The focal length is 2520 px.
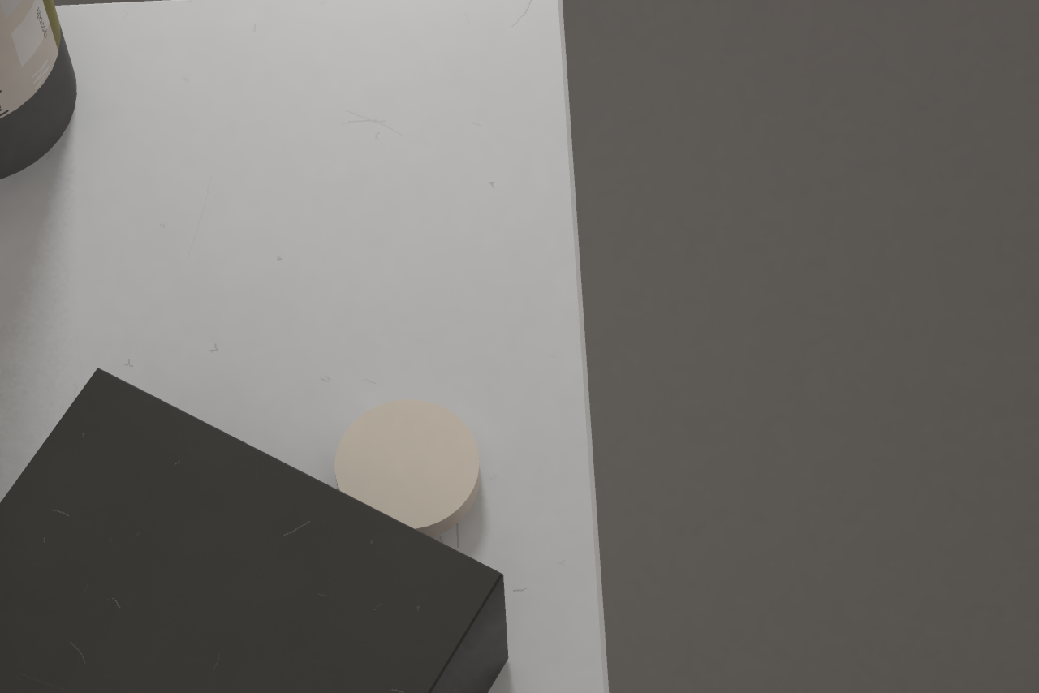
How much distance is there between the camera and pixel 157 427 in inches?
35.76

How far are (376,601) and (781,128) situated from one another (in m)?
1.24

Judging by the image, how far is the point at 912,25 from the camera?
2100 millimetres

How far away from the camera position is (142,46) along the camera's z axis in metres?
1.09

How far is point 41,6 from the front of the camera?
1.01 m

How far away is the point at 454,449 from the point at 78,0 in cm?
124.7

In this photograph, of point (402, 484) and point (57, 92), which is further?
point (57, 92)

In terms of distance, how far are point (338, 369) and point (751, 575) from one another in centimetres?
90.2

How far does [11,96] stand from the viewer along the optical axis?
40.04 inches

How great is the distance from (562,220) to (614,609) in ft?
2.78

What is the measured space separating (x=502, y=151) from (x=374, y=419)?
141mm

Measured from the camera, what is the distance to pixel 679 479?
1.90 meters

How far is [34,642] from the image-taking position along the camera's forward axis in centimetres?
86.9

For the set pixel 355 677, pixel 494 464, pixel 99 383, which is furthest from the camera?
pixel 494 464

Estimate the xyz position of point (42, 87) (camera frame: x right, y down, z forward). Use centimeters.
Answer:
(-19.5, -10.6, 103.2)

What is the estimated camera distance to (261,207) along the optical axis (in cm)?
104.8

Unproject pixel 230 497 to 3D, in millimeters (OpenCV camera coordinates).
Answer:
(-103, 53, 894)

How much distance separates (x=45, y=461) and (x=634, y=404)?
1.06 meters

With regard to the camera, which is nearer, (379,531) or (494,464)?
(379,531)

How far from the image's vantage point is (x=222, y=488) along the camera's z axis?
89.6 centimetres

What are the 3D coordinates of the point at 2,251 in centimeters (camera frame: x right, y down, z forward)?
(-21.3, -3.9, 103.9)

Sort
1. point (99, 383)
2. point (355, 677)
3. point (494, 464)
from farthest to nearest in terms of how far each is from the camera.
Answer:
point (494, 464), point (99, 383), point (355, 677)
